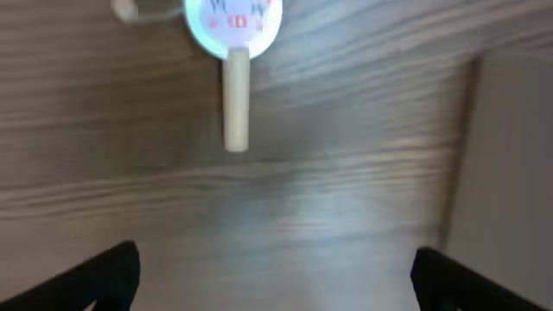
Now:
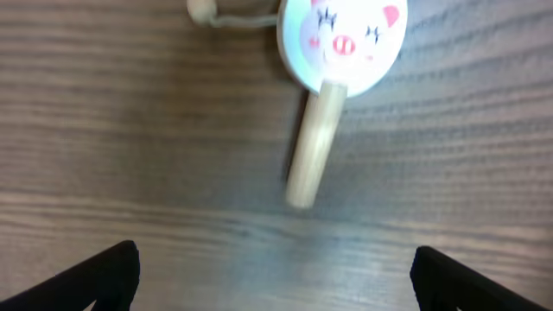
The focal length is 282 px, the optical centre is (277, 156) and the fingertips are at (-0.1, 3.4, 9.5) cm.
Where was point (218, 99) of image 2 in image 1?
[153, 81]
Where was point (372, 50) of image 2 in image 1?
[260, 21]
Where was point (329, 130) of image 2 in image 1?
[244, 87]
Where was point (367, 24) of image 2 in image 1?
[251, 3]
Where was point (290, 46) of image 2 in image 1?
[195, 27]
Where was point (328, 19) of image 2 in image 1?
[220, 3]
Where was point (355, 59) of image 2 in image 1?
[249, 29]
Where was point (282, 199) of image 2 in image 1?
[223, 149]
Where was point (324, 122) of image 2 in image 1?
[238, 81]
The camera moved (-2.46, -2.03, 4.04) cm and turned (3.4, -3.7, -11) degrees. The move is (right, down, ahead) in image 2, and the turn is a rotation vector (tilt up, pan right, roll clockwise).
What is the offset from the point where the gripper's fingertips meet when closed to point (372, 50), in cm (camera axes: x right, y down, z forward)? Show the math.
Match in image 1: (260, 21)
Lens distortion: small
Corrected for the turn = (260, 21) rotated by (-3.4, 3.7, 11) degrees = (302, 42)
Parallax in x = 302 - 372 = -70 px
Pixels from centre = 302 - 277 = 25 px
Depth = (focal length · move right - pixels from centre · move ahead) / parallax = (282 · (-2.46) - 25 · 4.04) / (-70) = (-693.72 - 101) / (-70) = -794.72 / (-70) = 11.4 cm
Right of the camera = (x - centre x) · depth / focal length = (372 - 277) · 11.4 / 282 = 3.8 cm
Down from the camera = (y - centre y) · depth / focal length = (50 - 156) · 11.4 / 282 = -4.3 cm
Offset = (right, down, depth) - fingertips = (3.8, -4.3, 11.4) - (-0.1, 3.4, 9.5) = (3.9, -7.7, 1.9) cm
Would the fingertips close on that exact spot? no
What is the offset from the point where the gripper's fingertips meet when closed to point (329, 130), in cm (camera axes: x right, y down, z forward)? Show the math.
Match in image 1: (244, 87)
Lens distortion: small
Corrected for the turn = (244, 87) rotated by (-3.4, 3.7, 11) degrees = (274, 101)
Parallax in x = 274 - 329 = -55 px
Pixels from centre = 274 - 277 = -3 px
Depth = (focal length · move right - pixels from centre · move ahead) / parallax = (282 · (-2.46) - (-3) · 4.04) / (-55) = (-693.72 - (-12.12)) / (-55) = -681.6 / (-55) = 12.4 cm
Right of the camera = (x - centre x) · depth / focal length = (329 - 277) · 12.4 / 282 = 2.3 cm
Down from the camera = (y - centre y) · depth / focal length = (130 - 156) · 12.4 / 282 = -1.1 cm
Offset = (right, down, depth) - fingertips = (2.3, -1.1, 12.4) - (-0.1, 3.4, 9.5) = (2.4, -4.5, 2.9) cm
Would the fingertips close on that exact spot? no
